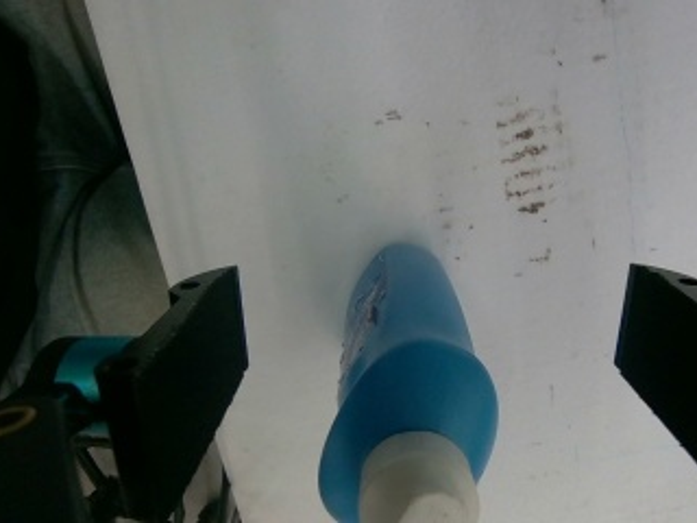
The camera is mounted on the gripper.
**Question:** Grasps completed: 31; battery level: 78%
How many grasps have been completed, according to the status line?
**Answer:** According to the status line, 31 grasps have been completed.

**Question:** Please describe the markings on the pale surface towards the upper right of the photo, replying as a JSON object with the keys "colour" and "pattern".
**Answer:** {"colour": "brown", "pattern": "a column of short, roughly parallel smudged streaks"}

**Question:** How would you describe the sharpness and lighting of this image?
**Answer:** The image is somewhat soft and grainy, with dim, uneven lighting.

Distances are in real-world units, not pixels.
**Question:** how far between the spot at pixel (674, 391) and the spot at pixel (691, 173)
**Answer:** 0.264 m.

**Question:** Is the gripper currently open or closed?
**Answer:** It is open.

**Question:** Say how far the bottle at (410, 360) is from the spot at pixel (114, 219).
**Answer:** 0.375 m.

